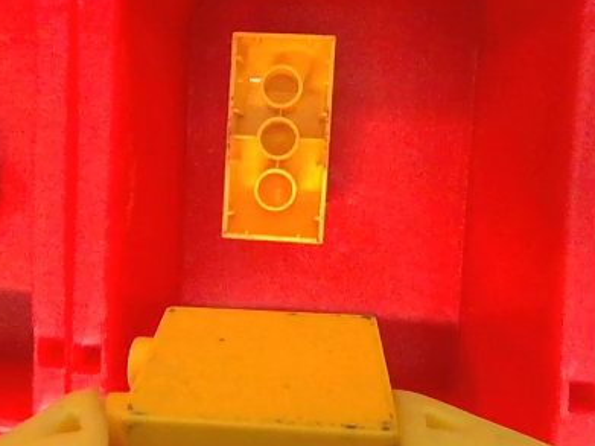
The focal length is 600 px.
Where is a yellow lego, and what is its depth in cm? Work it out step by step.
Location: (282, 73)
Edge pixels: (272, 239), (284, 34)
Span in pixels = √((284 - 272)² + (239 - 34)²) = 205 px
True span ≈ 6.3 cm
Distance from the camera = focal length · true span / span in pixels = 600 · 6.3 / 205 = 18.4 cm
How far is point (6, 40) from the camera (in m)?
0.214
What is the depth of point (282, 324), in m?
0.088
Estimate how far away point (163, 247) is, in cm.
18.2
